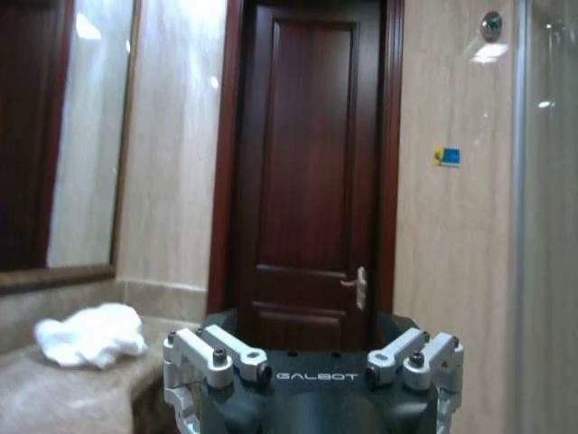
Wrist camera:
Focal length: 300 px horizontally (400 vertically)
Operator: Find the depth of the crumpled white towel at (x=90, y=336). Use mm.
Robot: 808 millimetres
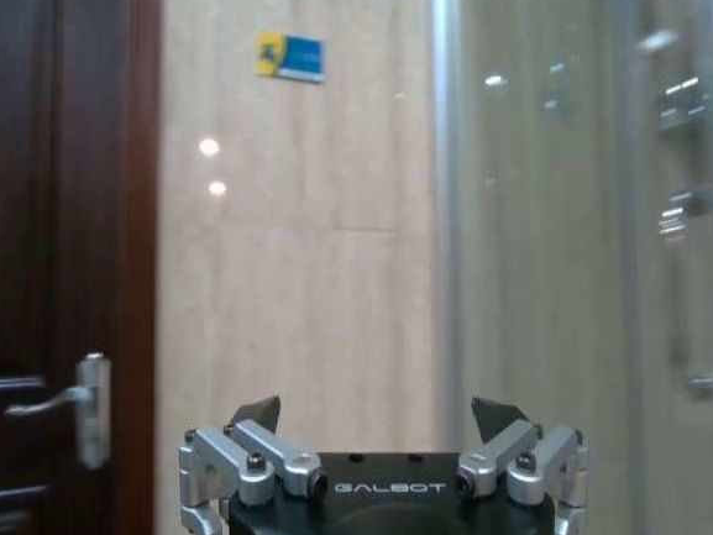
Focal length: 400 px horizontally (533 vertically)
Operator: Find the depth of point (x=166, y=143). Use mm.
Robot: 646 millimetres
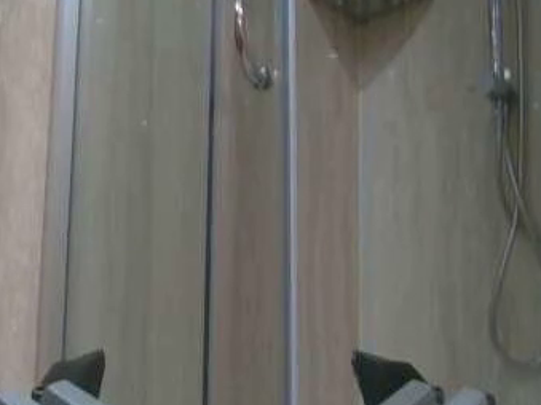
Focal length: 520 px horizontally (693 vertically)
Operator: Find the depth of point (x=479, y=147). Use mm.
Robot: 1184 millimetres
